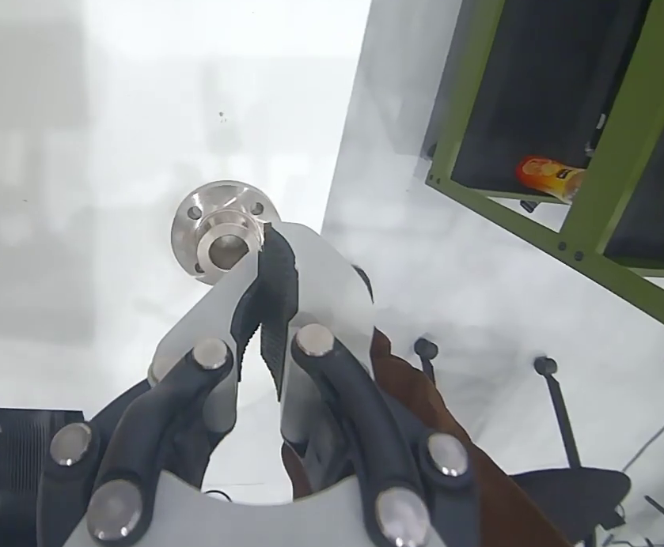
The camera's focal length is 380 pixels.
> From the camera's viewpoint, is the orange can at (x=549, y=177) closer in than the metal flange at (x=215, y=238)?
no
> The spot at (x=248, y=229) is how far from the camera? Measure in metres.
0.173 metres
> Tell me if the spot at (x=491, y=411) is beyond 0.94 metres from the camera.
yes
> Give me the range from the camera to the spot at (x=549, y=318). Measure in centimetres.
121.0 centimetres
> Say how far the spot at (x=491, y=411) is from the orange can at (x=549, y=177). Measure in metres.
0.876 metres
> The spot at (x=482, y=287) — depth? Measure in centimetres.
108.2 centimetres
